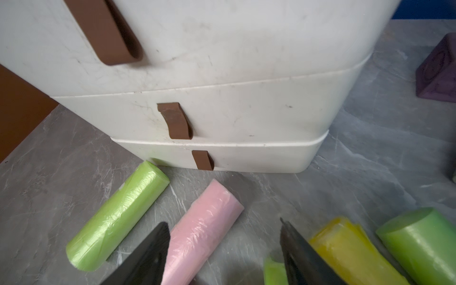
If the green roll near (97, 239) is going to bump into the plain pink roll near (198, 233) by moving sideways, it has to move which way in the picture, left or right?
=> right
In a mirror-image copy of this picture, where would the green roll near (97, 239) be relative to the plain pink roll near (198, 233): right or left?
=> right
